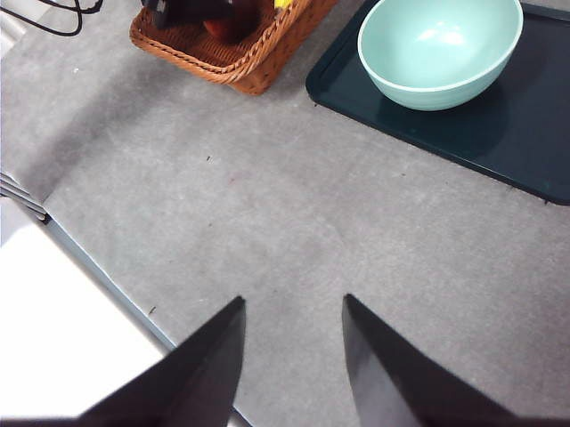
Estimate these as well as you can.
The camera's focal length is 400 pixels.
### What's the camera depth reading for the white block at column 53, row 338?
Roughly 382 mm from the viewpoint.

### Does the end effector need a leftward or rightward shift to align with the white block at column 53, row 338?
Easy: left.

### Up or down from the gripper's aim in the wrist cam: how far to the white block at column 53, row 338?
Around 178 mm down, I think.

